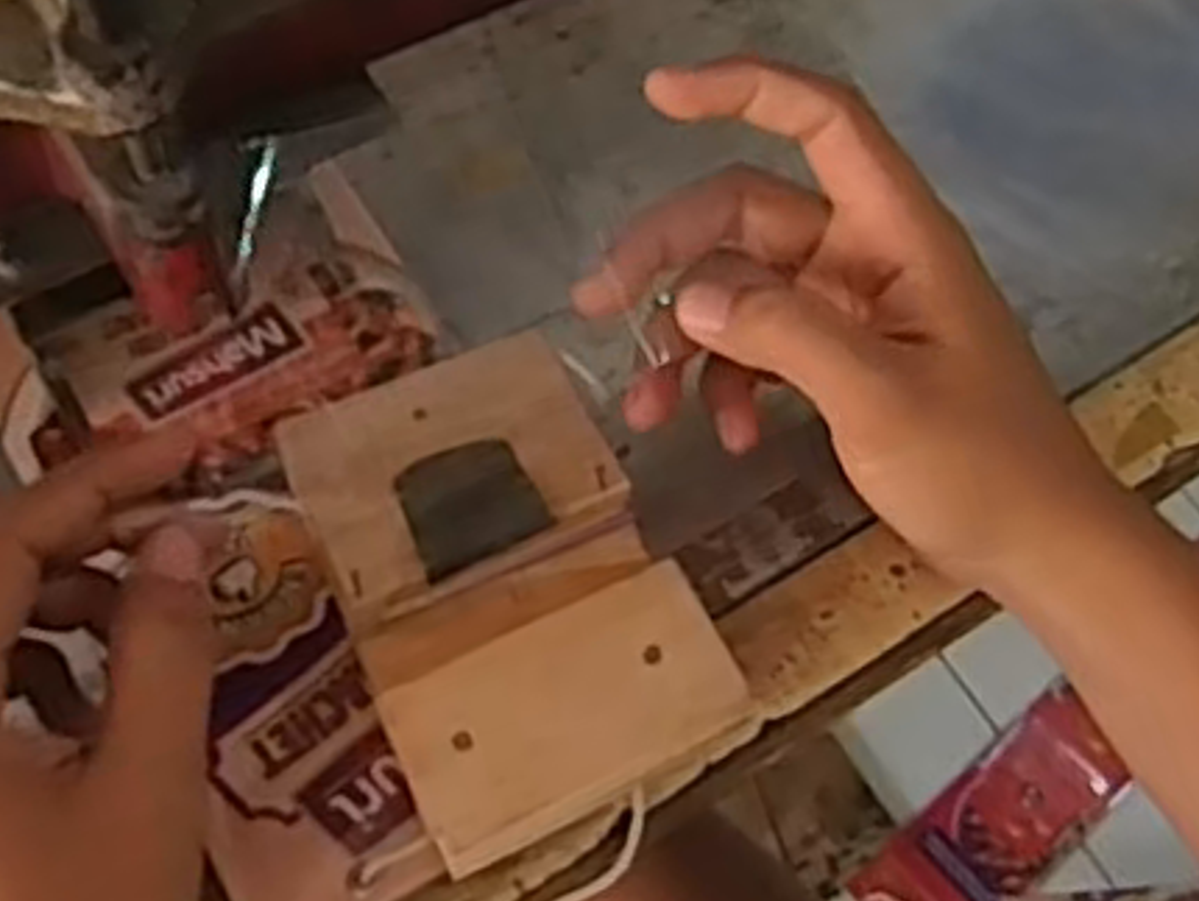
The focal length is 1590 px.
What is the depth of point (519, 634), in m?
0.39
